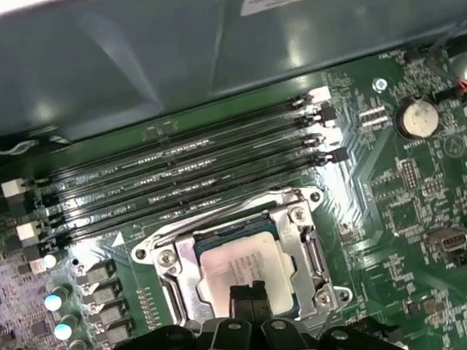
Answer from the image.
grip width for the coin battery (centimeters): 2.3
d(the coin battery near (416, 117), the cpu cover near (178, 259)) (centimeters): 14.4
